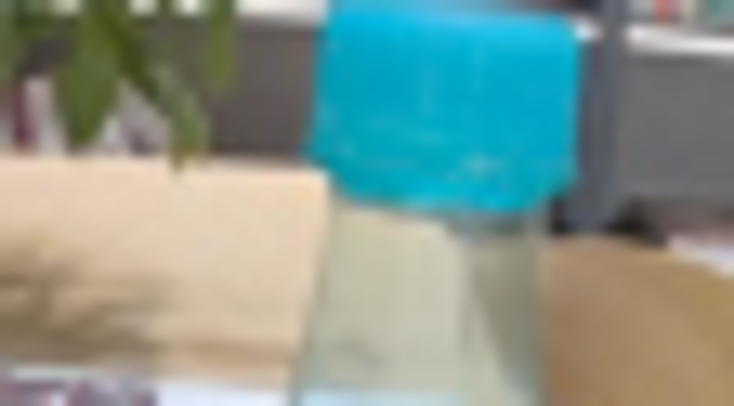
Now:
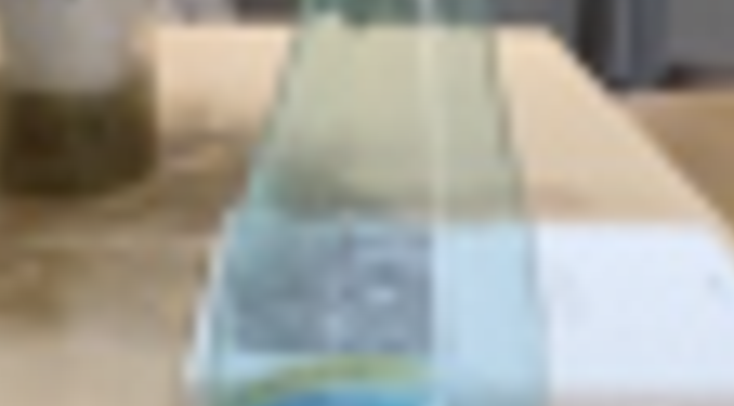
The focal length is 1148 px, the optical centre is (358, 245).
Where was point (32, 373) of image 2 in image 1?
out of view
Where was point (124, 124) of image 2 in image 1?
out of view
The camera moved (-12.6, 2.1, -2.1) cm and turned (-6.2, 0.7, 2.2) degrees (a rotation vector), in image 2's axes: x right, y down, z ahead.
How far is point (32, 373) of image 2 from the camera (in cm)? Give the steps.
Match in image 1: out of view, so can't triangulate
Depth by eye ≈ 43.6 cm
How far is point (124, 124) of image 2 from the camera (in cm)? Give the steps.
Match in image 1: out of view, so can't triangulate
Depth by eye ≈ 62.1 cm
